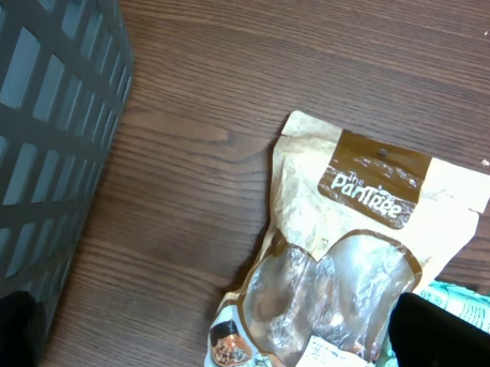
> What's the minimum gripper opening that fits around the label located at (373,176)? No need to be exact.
7 cm
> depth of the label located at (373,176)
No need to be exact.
26 cm
